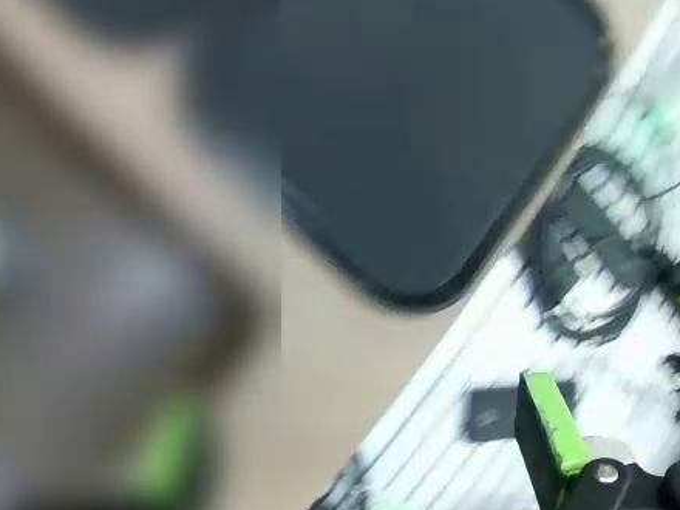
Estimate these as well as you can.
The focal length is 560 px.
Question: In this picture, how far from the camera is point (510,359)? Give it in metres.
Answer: 0.62 metres or so.

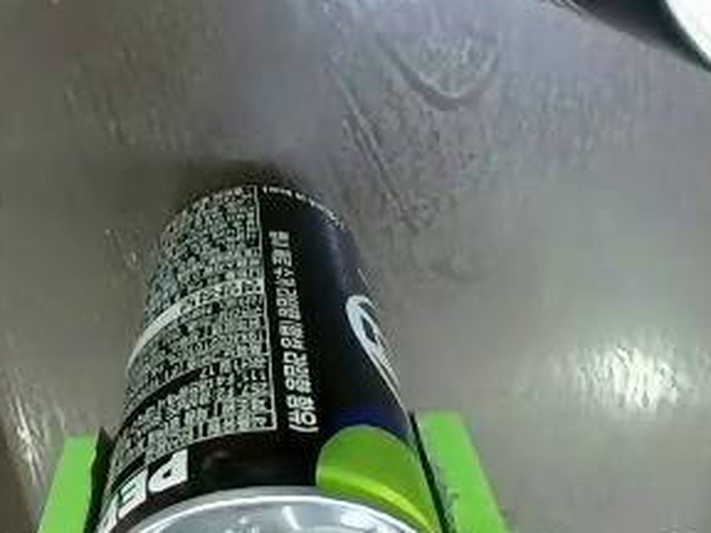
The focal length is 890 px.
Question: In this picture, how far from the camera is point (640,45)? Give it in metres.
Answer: 0.22 metres or so.

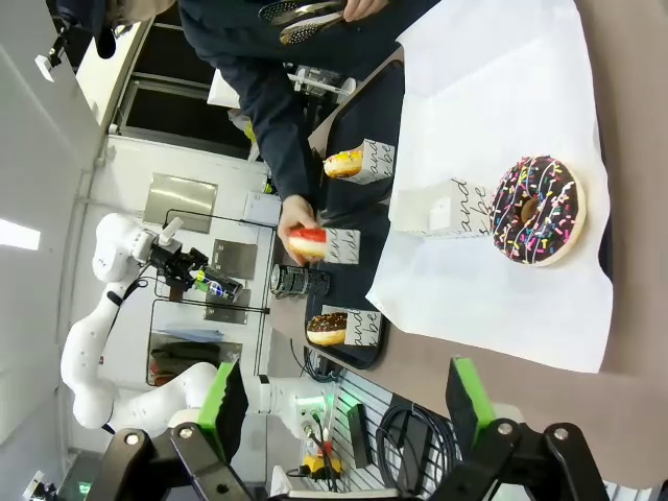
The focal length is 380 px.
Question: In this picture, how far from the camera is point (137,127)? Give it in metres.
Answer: 2.98 metres or so.

